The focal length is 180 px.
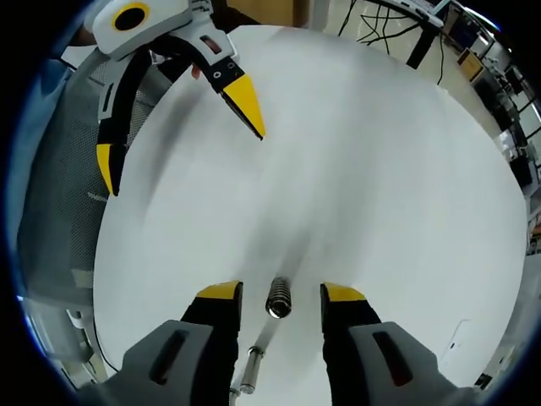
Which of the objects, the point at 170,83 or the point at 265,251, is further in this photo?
the point at 170,83

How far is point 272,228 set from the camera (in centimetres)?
15.6

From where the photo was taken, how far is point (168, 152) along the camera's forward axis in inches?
6.95

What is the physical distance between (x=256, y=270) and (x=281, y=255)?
1.01 inches

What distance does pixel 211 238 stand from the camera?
0.16m

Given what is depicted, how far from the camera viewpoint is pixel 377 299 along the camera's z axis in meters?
0.14

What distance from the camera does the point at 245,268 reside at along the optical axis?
15.0cm

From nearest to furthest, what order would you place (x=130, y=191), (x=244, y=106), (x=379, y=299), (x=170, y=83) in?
(x=244, y=106), (x=379, y=299), (x=130, y=191), (x=170, y=83)

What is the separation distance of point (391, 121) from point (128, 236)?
35.8cm

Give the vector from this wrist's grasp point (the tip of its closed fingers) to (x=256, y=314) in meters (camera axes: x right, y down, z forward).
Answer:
(-0.023, 0.036, 0.016)

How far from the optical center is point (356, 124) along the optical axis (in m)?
0.17

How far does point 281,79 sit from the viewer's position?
0.630 ft

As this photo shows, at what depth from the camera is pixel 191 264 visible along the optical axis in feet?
0.50

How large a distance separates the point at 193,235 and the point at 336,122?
190 mm

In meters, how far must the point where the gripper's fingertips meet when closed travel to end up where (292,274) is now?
0.02

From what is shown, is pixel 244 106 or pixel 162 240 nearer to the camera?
pixel 244 106

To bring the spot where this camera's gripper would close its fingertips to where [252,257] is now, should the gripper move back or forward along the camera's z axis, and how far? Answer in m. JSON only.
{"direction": "forward", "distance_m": 0.026}

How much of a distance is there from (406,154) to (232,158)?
0.648 feet

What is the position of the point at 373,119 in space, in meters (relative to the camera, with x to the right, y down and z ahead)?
(0.115, -0.105, 0.176)

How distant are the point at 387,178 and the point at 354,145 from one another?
4.9 cm

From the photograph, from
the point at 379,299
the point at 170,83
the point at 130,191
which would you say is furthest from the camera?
the point at 170,83

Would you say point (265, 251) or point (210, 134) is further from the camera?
point (210, 134)

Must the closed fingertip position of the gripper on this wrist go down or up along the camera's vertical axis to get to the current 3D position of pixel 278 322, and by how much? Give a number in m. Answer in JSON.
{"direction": "down", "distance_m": 0.044}

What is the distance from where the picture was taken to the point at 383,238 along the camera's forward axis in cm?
15.0

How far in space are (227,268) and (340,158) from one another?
0.15 metres

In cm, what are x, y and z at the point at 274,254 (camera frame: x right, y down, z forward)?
(-0.3, 4.1, 15.2)

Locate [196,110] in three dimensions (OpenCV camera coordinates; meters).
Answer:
(-0.103, -0.123, 0.187)
